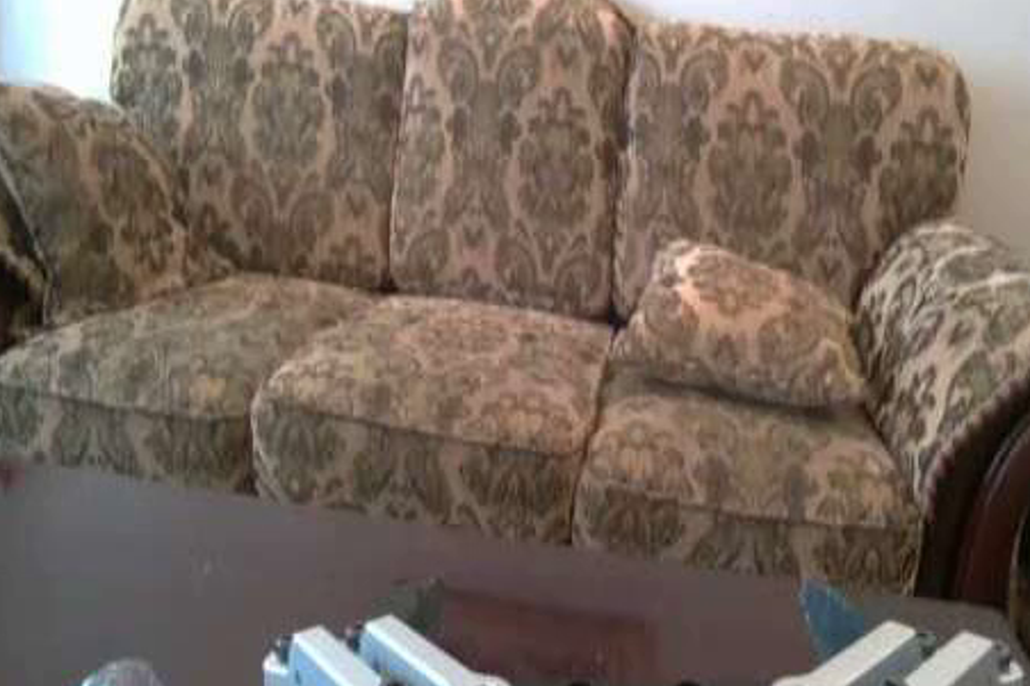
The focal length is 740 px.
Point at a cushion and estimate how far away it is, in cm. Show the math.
Position in the image: (443, 411)
Edge pixels: (270, 381), (587, 435)
Size in the image = √((587 - 270)² + (435 - 381)²) = 322 px
Real size ≈ 54.4 cm
Distance = focal length × real size / size in the image = 740 × 54.4 / 322 = 125.0 cm
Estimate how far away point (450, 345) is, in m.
1.419
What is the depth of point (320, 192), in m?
1.790
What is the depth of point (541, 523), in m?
1.182
